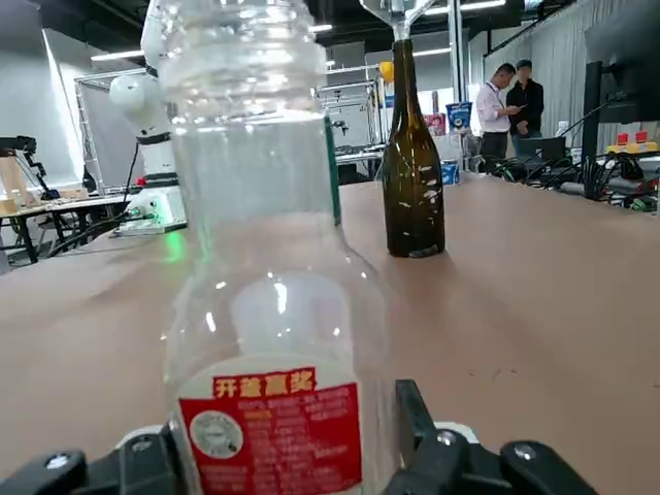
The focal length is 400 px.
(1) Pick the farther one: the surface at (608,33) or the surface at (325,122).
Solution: The surface at (608,33)
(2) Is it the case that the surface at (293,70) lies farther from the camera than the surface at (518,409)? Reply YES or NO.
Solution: NO
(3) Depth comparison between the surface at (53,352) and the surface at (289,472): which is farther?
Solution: The surface at (53,352)
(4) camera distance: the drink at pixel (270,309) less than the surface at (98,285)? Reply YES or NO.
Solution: YES
